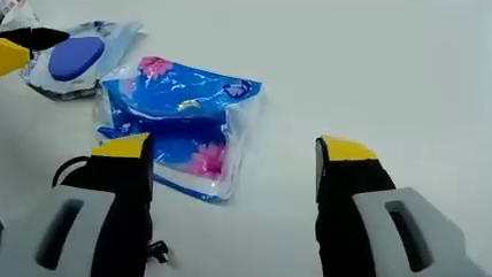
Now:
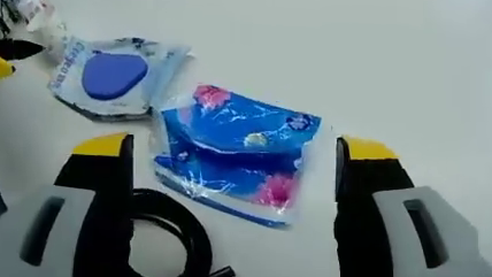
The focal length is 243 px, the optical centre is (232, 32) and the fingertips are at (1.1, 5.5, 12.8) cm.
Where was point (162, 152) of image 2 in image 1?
[106, 122]
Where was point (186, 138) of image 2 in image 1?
[125, 107]
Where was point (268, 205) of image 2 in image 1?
[202, 176]
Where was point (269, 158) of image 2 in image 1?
[197, 123]
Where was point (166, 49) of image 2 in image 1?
[119, 28]
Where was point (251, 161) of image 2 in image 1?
[181, 128]
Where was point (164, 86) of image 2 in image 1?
[116, 63]
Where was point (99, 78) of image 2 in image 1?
[62, 61]
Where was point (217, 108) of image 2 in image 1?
[159, 78]
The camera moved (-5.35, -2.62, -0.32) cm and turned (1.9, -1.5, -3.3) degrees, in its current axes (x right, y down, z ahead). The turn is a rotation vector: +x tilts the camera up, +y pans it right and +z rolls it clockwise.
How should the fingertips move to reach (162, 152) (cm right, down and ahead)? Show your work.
In image 1: (106, 122)
Lens distortion: too large to triangulate
Depth by eye ≈ 19.7 cm
Right of the camera ≈ -6.4 cm
Down from the camera ≈ 11.0 cm
Offset = (right, down, depth) - fingertips = (-6.4, 11.0, 19.7) - (1.1, 5.5, 12.8) = (-7.5, 5.5, 6.9) cm
Between the fingers? no
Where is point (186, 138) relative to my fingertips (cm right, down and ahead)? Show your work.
In image 1: (125, 107)
Lens distortion: too large to triangulate
Depth by eye ≈ 19.5 cm
Right of the camera ≈ -4.0 cm
Down from the camera ≈ 9.3 cm
Offset = (right, down, depth) - fingertips = (-4.0, 9.3, 19.5) - (1.1, 5.5, 12.8) = (-5.1, 3.8, 6.7) cm
Between the fingers? no
